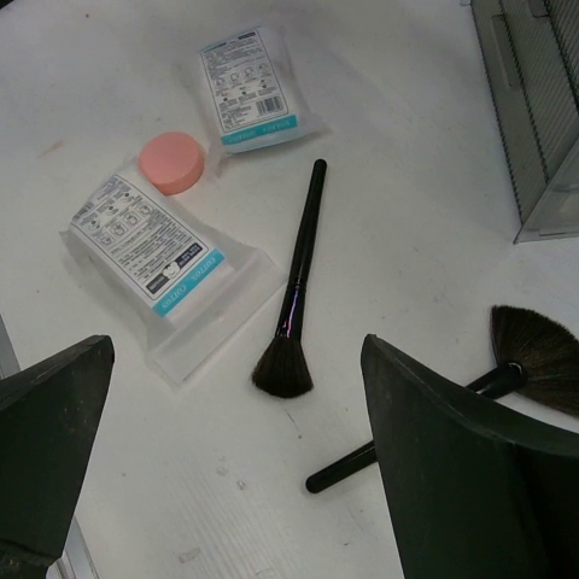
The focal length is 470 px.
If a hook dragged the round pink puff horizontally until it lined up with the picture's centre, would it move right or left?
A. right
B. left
A. right
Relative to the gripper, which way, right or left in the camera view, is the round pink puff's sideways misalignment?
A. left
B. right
A. left
